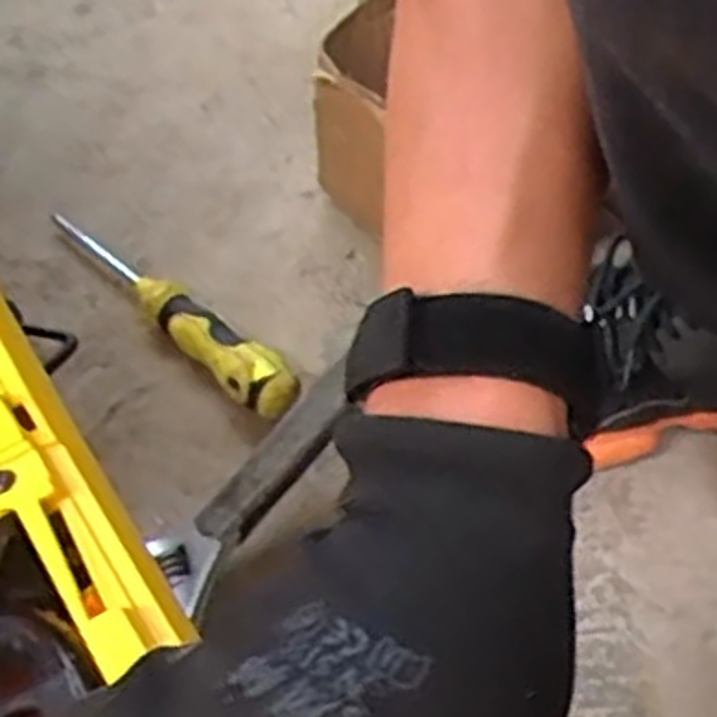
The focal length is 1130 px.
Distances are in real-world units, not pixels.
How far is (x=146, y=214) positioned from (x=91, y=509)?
36.4cm

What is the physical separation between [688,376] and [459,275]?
9.98 inches

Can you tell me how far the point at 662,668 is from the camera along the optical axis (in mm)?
517

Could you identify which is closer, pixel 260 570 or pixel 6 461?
pixel 6 461

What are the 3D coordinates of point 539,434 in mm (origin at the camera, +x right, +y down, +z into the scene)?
(44, 18, 272)

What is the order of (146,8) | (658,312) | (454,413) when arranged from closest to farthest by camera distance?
(454,413)
(658,312)
(146,8)

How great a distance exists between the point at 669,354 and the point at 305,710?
0.303m

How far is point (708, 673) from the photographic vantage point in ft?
1.672

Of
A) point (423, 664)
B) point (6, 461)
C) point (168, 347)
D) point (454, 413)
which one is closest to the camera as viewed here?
point (423, 664)

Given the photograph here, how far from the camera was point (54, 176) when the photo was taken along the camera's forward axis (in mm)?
730

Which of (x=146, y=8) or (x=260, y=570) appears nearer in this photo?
(x=260, y=570)

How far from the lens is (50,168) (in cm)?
73.4

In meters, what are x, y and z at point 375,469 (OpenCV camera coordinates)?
(0.005, 0.027, 0.281)

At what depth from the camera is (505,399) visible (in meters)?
0.271

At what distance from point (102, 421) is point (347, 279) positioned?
15.4 cm

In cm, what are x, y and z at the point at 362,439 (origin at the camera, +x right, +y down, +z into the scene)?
(0.2, 2.0, 28.5)

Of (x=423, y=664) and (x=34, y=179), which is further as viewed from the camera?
(x=34, y=179)

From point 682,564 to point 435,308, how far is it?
1.042ft

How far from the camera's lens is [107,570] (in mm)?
365

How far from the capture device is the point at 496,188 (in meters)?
0.282

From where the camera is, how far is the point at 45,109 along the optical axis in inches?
30.50

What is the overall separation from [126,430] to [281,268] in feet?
0.413

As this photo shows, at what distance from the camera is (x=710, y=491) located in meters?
0.561
